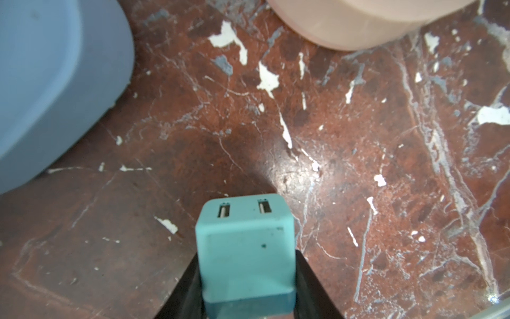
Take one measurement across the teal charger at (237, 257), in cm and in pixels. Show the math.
Physical span ≈ 3.9 cm
Edge pixels: (198, 261), (295, 253)
Span in pixels = √((295 − 198)² + (261 − 253)²) = 97 px
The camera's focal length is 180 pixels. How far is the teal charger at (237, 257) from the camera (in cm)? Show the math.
Distance from the camera = focal length × physical span ÷ span in pixels = 180 × 3.9 ÷ 97 = 7.2 cm
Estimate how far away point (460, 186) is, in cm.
11.0
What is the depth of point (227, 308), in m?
0.075
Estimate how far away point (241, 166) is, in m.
0.089
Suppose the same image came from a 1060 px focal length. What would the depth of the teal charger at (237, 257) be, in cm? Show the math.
Distance from the camera = focal length × physical span ÷ span in pixels = 1060 × 3.9 ÷ 97 = 42.6 cm
